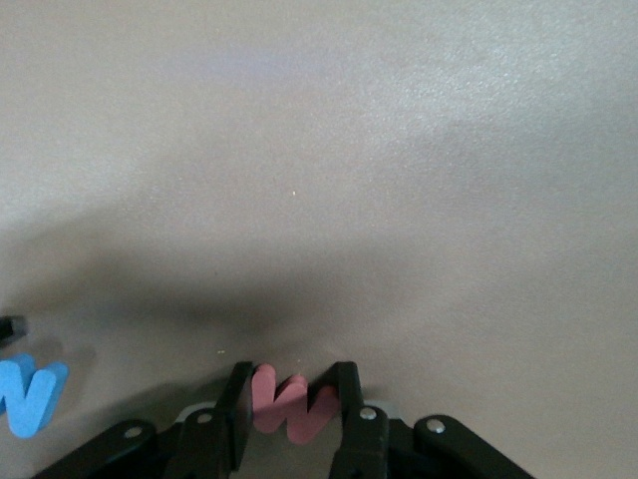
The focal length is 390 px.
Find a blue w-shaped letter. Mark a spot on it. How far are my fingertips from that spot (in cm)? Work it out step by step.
Where the fingertips would meet: pixel (295, 381), depth ≈ 16.4 cm
Blue w-shaped letter: pixel (28, 392), depth ≈ 15.2 cm
Ahead = object depth − fingertip depth = 15.2 − 16.4 = -1.2 cm
Right of the fingertips ≈ -10.6 cm
Down from the fingertips ≈ 0.1 cm
Distance = √(ahead² + right² + down²) = √((-1.2)² + (-10.6)² + 0.1²) = 10.7 cm
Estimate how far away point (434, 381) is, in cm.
15.5
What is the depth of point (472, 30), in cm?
14.0
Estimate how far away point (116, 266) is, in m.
0.154
